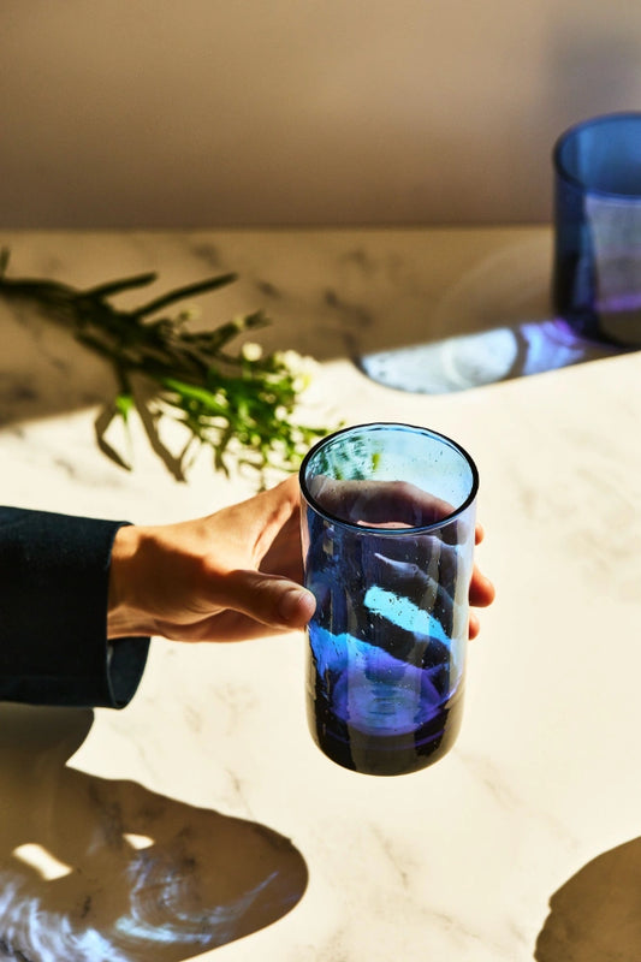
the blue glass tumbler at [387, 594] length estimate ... 6in
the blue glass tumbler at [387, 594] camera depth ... 30in
